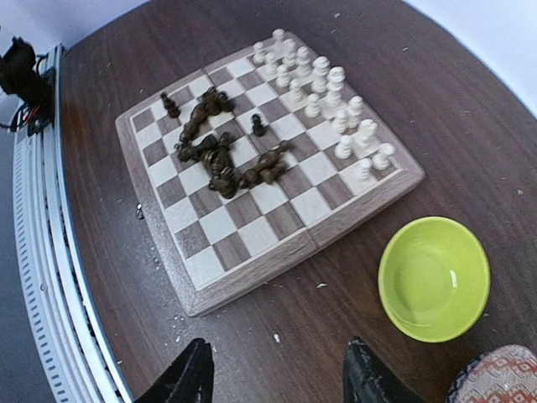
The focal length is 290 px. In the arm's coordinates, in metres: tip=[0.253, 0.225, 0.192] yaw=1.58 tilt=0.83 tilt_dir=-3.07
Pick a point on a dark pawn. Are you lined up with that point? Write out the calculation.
Dark pawn: at (258, 129)
Spot straight below the gripper: (291, 329)
Gap right in the image ≈ -0.028 m
Gap up in the image ≈ 0.205 m
Image right, in the arm's axes = (cos(yaw), sin(yaw)) = (cos(1.58), sin(1.58)) = (-0.009, 1.000)
Image up, in the arm's axes = (-sin(yaw), cos(yaw)) = (-1.000, -0.009)
Move = gap right × image right + gap up × image up = -0.028 × (-0.009, 1.000) + 0.205 × (-1.000, -0.009) = (-0.205, -0.030) m
Goal = tip + move = (0.253, 0.225) + (-0.205, -0.030) = (0.048, 0.195) m
Length of the move = √((-0.205)² + (-0.030)²) = 0.207 m
Lined up (within 0.02 m)? 0.207 ≥ 0.02, so no
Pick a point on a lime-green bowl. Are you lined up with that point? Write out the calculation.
Lime-green bowl: at (433, 273)
Spot straight below the gripper: (291, 329)
Gap right in the image ≈ 0.147 m
Gap up in the image ≈ 0.044 m
Image right, in the arm's axes = (cos(yaw), sin(yaw)) = (cos(1.58), sin(1.58)) = (-0.009, 1.000)
Image up, in the arm's axes = (-sin(yaw), cos(yaw)) = (-1.000, -0.009)
Move = gap right × image right + gap up × image up = 0.147 × (-0.009, 1.000) + 0.044 × (-1.000, -0.009) = (-0.045, 0.147) m
Goal = tip + move = (0.253, 0.225) + (-0.045, 0.147) = (0.208, 0.372) m
Length of the move = √((-0.045)² + 0.147²) = 0.154 m
Lined up (within 0.02 m)? 0.154 ≥ 0.02, so no
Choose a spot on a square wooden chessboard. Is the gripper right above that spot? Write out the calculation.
Square wooden chessboard: at (221, 247)
Spot straight below the gripper: (291, 329)
Gap right in the image ≈ -0.064 m
Gap up in the image ≈ 0.081 m
Image right, in the arm's axes = (cos(yaw), sin(yaw)) = (cos(1.58), sin(1.58)) = (-0.009, 1.000)
Image up, in the arm's axes = (-sin(yaw), cos(yaw)) = (-1.000, -0.009)
Move = gap right × image right + gap up × image up = -0.064 × (-0.009, 1.000) + 0.081 × (-1.000, -0.009) = (-0.080, -0.065) m
Goal = tip + move = (0.253, 0.225) + (-0.080, -0.065) = (0.173, 0.160) m
Length of the move = √((-0.080)² + (-0.065)²) = 0.103 m
Lined up (within 0.02 m)? 0.103 ≥ 0.02, so no
